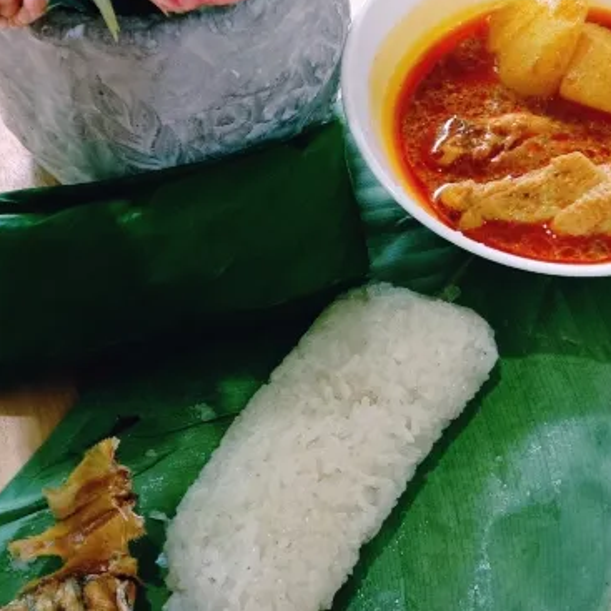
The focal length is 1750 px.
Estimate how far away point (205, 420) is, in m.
0.57
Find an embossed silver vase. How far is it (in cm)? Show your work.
Position in the image: (178, 69)
Edge pixels: (9, 125), (348, 12)
Span in pixels = √((348 − 9)² + (125 − 12)²) = 357 px
Actual span ≈ 11.2 cm
Depth = focal length × actual span ÷ span in pixels = 1750 × 11.2 ÷ 357 = 54.9 cm
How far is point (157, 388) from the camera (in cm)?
58.3
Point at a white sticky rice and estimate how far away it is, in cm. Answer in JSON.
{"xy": [315, 471], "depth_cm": 54.7}
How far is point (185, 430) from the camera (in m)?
0.57
